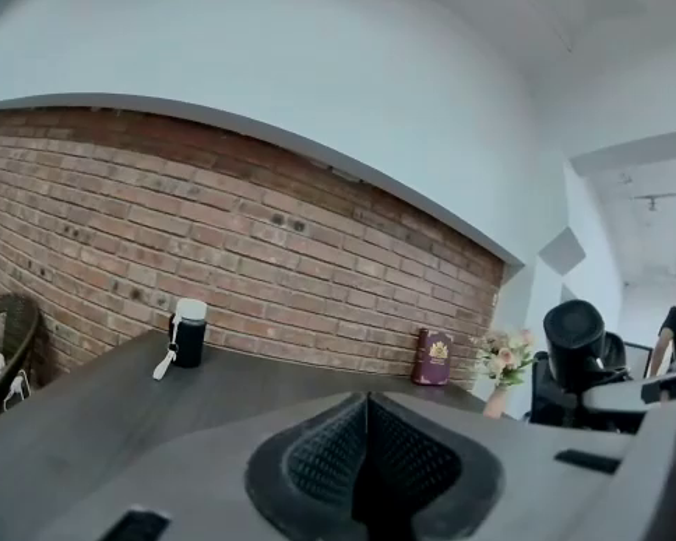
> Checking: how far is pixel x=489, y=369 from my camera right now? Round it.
Roughly 16 inches from the viewpoint.
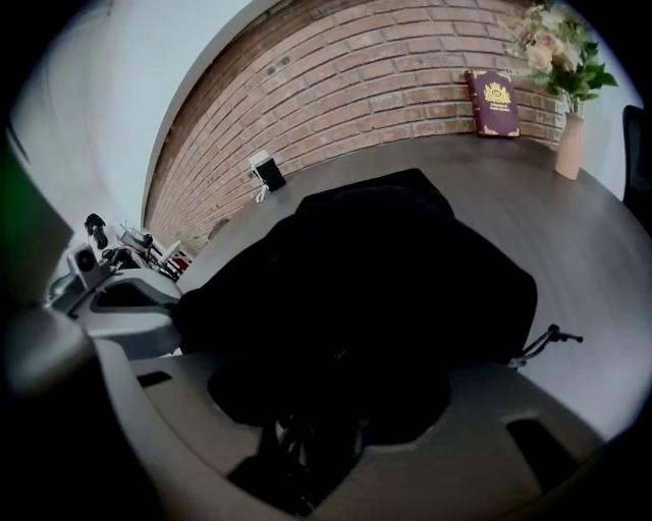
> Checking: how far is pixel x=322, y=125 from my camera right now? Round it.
Roughly 20 inches from the viewpoint.
